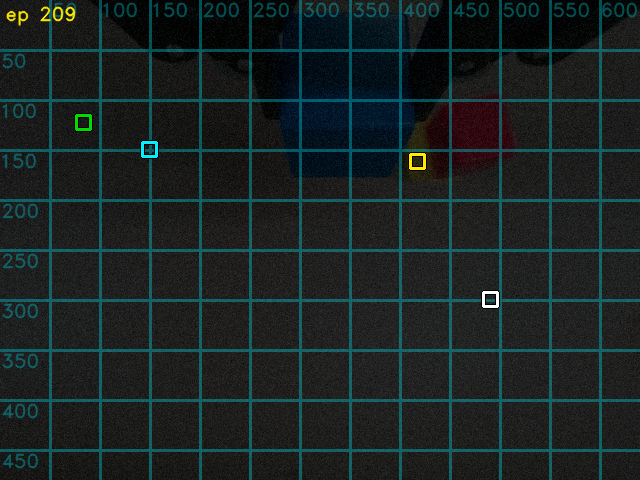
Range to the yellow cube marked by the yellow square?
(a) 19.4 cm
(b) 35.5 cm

b

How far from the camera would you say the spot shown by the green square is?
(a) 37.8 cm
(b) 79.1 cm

a

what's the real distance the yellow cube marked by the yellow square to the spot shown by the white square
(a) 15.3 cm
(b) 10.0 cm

a

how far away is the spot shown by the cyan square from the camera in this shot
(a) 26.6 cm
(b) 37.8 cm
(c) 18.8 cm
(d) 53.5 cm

b

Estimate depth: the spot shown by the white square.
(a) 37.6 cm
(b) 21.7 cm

a

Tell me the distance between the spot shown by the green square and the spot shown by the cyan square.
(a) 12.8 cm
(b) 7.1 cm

b

